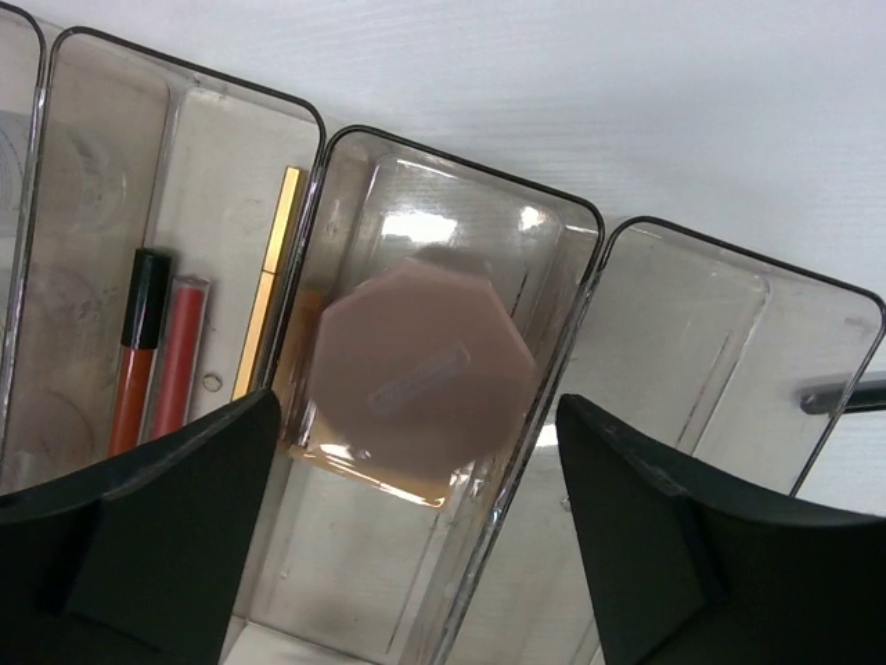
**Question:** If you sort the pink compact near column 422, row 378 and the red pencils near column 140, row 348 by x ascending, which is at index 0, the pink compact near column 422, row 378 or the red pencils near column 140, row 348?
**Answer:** the red pencils

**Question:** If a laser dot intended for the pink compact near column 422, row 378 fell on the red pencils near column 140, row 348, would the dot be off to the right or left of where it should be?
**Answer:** left

